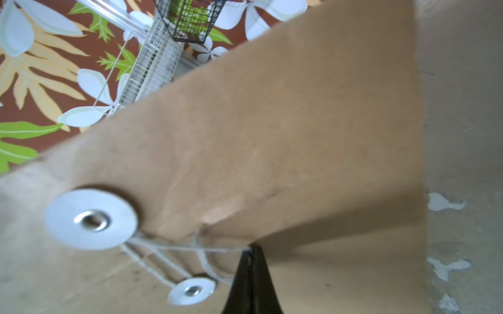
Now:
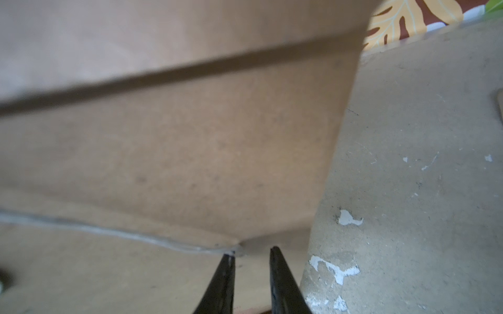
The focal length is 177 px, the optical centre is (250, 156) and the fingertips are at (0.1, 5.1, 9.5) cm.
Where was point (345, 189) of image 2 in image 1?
[430, 168]
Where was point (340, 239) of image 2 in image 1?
[434, 228]
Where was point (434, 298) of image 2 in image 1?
out of view
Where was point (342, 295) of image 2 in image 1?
[451, 293]
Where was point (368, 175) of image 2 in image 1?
[463, 146]
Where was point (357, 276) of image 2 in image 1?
[468, 271]
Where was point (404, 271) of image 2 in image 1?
out of view
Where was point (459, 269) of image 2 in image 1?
out of view
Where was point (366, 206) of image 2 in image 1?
[467, 186]
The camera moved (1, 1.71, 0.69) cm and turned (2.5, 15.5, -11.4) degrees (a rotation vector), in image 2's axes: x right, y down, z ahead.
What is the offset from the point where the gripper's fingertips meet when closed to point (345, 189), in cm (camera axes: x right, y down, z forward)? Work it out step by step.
Same point in image 1: (430, 168)
Lens distortion: small
With the camera's turn undone = (430, 168) rotated by (-2.5, -15.5, 11.4) degrees = (348, 198)
Parallax in y = 198 - 189 = 9 px, too small to triangulate
Depth by eye ≈ 27.1 cm
Right of the camera ≈ 14.6 cm
Down from the camera ≈ 4.8 cm
Offset = (right, down, depth) - fingertips = (14.6, 4.8, 27.1) - (0.1, 5.1, 9.5) = (14.5, -0.3, 17.6) cm
Between the fingers? no
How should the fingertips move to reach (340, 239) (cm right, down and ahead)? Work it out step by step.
Same point in image 1: (434, 228)
Lens distortion: small
With the camera's turn undone = (434, 228) rotated by (-2.5, -15.5, 11.4) degrees = (343, 248)
Parallax in y = 248 - 239 = 9 px, too small to triangulate
Depth by eye ≈ 24.5 cm
Right of the camera ≈ 12.5 cm
Down from the camera ≈ 10.8 cm
Offset = (right, down, depth) - fingertips = (12.5, 10.8, 24.5) - (0.1, 5.1, 9.5) = (12.4, 5.7, 15.0) cm
Between the fingers? no
